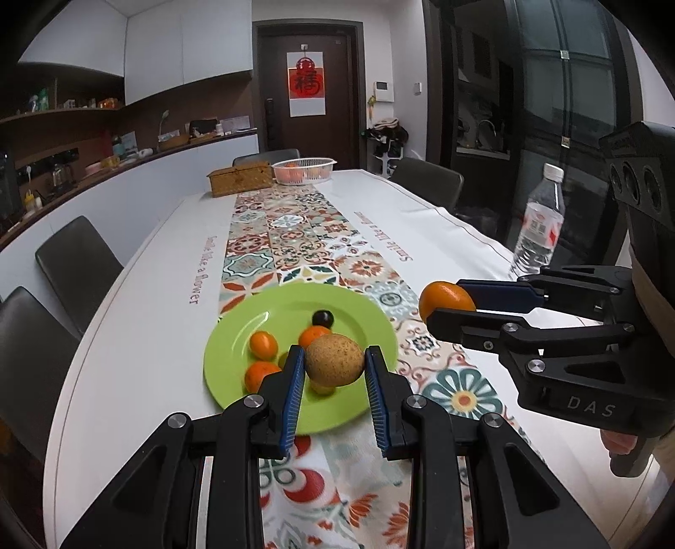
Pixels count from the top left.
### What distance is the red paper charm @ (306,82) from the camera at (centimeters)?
177.2 cm.

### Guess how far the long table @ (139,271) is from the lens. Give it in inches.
18.5 in.

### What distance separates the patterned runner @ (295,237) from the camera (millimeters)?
544 mm.

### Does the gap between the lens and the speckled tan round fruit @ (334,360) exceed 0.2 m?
No.

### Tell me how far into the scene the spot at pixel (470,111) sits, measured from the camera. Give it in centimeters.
201.2 cm.

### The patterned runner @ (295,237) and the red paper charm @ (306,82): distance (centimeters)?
211.4 cm.

